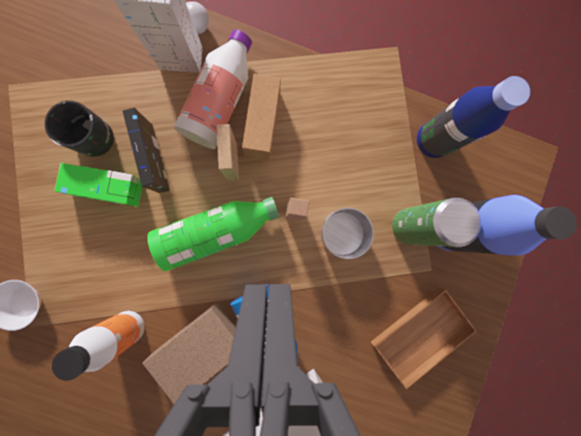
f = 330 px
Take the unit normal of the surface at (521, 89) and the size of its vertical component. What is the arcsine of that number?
About 90°.
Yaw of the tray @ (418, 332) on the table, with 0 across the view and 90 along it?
About 37°.
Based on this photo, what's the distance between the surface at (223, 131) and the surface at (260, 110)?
About 0.073 m.
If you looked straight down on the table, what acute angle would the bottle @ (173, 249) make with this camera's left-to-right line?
About 21°.
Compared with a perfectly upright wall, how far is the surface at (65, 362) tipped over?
About 90°.
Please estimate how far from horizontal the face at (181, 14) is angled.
About 90°.
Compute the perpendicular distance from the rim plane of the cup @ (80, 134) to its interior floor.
About 0.054 m.
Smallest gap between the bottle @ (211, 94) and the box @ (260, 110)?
About 0.009 m.
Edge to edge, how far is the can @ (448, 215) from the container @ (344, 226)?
About 0.040 m.
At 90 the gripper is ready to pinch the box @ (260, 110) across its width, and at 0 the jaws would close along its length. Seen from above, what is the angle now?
About 81°.
